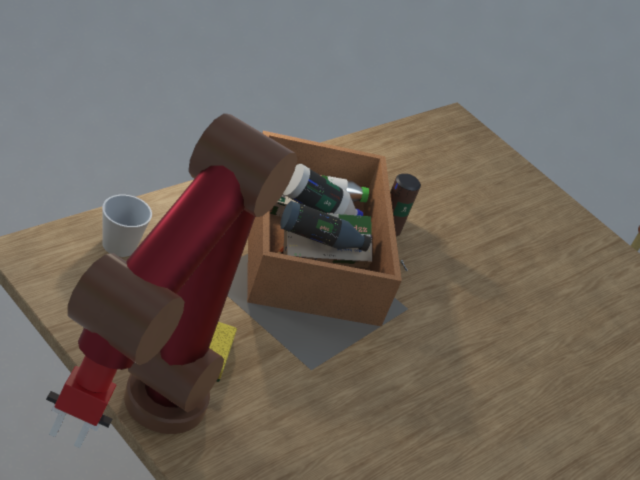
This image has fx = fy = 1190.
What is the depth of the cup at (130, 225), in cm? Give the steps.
True size ≈ 7.7 cm
Edge pixels: (103, 225), (146, 226)
Size in the image = √((146 - 103)² + (226 - 225)²) = 43 px
Distance from the camera = focal length × true size / size in the image = 1190 × 7.7 / 43 = 213.1 cm
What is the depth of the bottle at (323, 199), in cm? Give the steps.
True size ≈ 5.9 cm
Edge pixels: (318, 209), (333, 183)
Size in the image = √((333 - 318)² + (209 - 183)²) = 30 px
Distance from the camera = focal length × true size / size in the image = 1190 × 5.9 / 30 = 234.0 cm
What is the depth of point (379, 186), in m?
2.403
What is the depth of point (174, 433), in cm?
190.0
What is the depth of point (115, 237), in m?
2.143
